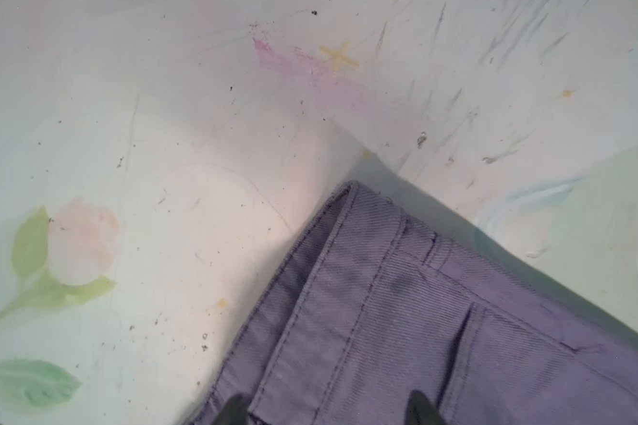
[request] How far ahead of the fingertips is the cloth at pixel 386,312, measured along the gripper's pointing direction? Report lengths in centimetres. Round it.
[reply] 8 centimetres.
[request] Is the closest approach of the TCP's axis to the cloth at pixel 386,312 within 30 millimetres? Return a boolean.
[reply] False
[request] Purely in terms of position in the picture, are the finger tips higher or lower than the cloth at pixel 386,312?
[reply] Lower.
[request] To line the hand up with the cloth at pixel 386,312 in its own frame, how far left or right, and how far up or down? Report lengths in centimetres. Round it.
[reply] Right by 3 centimetres / down by 5 centimetres.
